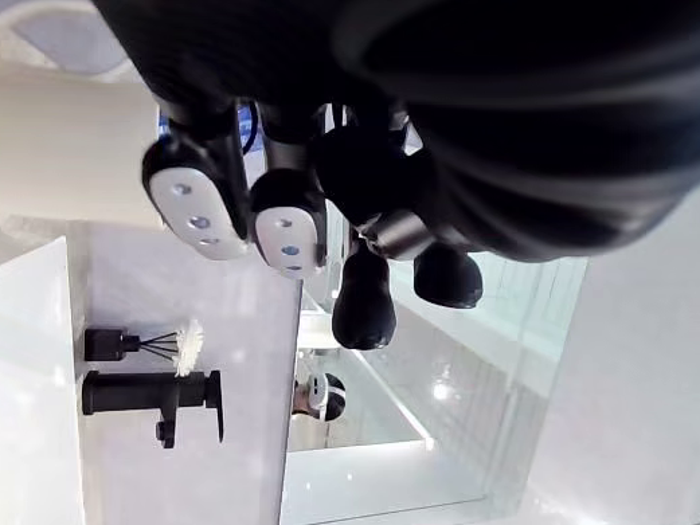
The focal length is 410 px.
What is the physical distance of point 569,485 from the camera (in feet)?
3.083

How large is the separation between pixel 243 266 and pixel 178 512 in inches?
16.50

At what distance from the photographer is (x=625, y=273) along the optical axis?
2.810ft

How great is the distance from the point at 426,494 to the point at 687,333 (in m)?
0.730

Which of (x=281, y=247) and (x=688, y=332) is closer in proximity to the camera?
(x=281, y=247)

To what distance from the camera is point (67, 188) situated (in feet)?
0.665

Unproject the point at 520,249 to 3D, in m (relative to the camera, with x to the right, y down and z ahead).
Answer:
(0.030, -0.002, 0.070)

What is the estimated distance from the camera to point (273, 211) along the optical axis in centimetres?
9.7

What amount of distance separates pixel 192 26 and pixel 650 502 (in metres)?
1.533

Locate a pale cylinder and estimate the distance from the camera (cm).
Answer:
(23, 142), 18.7 cm

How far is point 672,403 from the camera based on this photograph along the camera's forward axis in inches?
38.99

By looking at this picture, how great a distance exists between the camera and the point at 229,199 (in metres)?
0.099

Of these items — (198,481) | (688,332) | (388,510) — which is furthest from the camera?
(688,332)

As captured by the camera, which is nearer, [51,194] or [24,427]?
[51,194]

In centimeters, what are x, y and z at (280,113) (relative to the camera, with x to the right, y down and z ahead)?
(-1.4, -3.1, 8.8)

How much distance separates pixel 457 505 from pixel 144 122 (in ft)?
3.141

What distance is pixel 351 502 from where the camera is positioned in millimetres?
773

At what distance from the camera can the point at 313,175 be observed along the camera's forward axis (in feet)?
0.341
